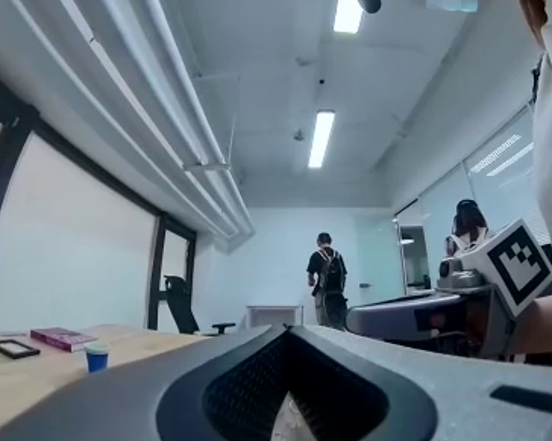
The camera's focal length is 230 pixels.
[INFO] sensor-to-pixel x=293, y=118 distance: 3.06 meters
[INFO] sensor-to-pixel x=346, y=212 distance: 4.27 meters
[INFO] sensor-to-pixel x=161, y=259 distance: 2.27 meters
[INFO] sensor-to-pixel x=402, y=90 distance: 2.49 meters
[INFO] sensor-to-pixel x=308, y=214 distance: 4.30 meters
